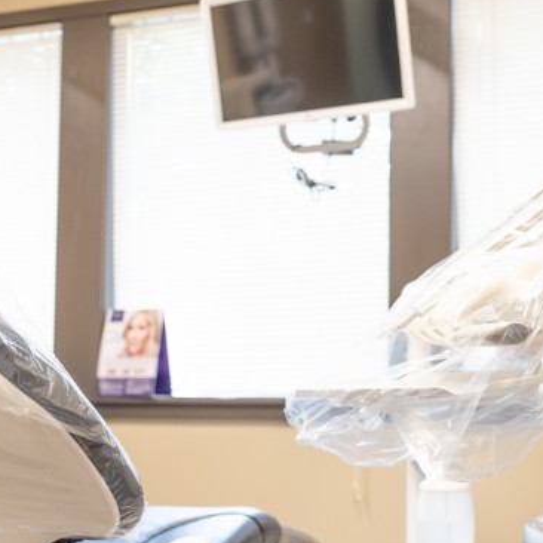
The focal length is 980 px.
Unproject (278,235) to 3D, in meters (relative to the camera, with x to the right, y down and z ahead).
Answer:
(0.02, -0.11, 3.17)

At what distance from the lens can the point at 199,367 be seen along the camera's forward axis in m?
3.24

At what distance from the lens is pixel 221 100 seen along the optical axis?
3005 mm

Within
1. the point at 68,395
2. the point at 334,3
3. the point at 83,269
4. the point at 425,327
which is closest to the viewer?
the point at 68,395

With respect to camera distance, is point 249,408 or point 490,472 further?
point 249,408

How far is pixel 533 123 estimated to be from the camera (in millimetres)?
2870

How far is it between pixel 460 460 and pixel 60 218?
242 cm

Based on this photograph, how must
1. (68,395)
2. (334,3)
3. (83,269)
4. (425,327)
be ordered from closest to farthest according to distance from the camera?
(68,395), (425,327), (334,3), (83,269)

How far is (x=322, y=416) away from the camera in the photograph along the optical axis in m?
1.36

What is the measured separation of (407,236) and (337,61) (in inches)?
21.4

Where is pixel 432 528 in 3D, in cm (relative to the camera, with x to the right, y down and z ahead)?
(33, 53, 199)

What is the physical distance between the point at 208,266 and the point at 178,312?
0.19 metres

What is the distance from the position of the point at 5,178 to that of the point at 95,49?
570 millimetres

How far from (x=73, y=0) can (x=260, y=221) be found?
1.05 metres

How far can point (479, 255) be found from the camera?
1.23 m

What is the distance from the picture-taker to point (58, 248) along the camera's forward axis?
3.40m

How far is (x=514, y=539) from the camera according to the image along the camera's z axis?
268 cm

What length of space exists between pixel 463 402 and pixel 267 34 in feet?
6.48

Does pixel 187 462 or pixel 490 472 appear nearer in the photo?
pixel 490 472

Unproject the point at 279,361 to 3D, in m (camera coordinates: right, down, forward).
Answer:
(0.03, 0.29, 3.12)

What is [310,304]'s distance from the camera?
309cm

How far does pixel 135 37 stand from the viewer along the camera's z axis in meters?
3.44

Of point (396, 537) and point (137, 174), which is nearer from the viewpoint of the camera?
point (396, 537)
